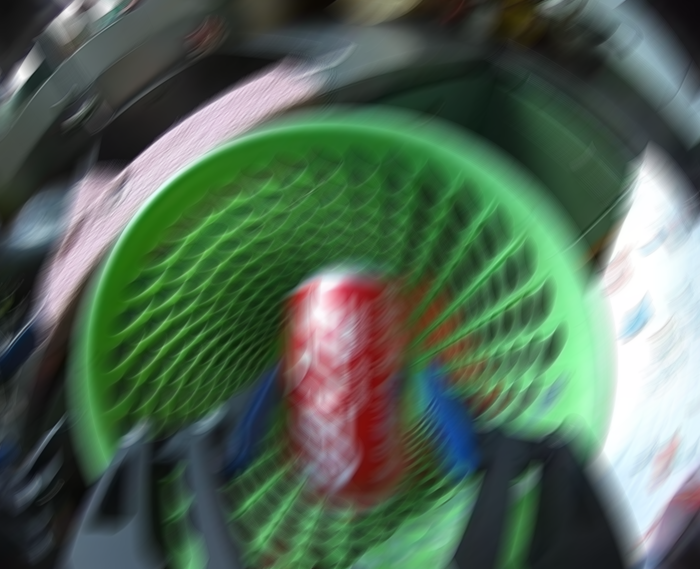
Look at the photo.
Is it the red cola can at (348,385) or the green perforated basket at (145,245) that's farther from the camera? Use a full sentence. Of the red cola can at (348,385) and the green perforated basket at (145,245), the camera is farther from the green perforated basket.
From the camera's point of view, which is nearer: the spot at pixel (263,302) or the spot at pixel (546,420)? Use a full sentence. Looking at the spot at pixel (263,302) and the spot at pixel (546,420), the camera sits closer to the spot at pixel (546,420).
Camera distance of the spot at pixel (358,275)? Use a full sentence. The scene depth at the spot at pixel (358,275) is 10.3 cm.
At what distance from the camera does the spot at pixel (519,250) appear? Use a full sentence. From where the picture was taken, the spot at pixel (519,250) is about 12.1 cm away.
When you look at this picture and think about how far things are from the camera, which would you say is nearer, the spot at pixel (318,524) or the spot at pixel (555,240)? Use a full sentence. In the comparison between the spot at pixel (318,524) and the spot at pixel (555,240), the closer to the camera is the spot at pixel (555,240).
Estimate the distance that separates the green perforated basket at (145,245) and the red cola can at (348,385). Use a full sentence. The direct distance between the green perforated basket at (145,245) and the red cola can at (348,385) works out to 14.5 cm.
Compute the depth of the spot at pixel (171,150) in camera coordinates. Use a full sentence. The camera sees the spot at pixel (171,150) at a depth of 18.0 cm.
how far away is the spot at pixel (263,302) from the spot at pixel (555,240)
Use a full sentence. The actual distance between the spot at pixel (555,240) and the spot at pixel (263,302) is close to 24.7 cm.
